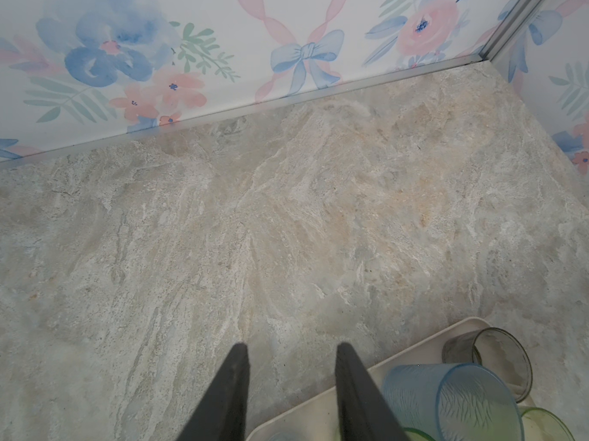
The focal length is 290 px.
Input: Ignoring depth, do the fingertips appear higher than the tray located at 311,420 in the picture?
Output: Yes.
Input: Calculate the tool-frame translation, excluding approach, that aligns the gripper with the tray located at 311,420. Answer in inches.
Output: Right: 0.8 in and down: 12.2 in.
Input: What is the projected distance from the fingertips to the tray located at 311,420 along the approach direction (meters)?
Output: 0.136 m.
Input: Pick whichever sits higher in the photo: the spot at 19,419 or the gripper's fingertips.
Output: The gripper's fingertips.
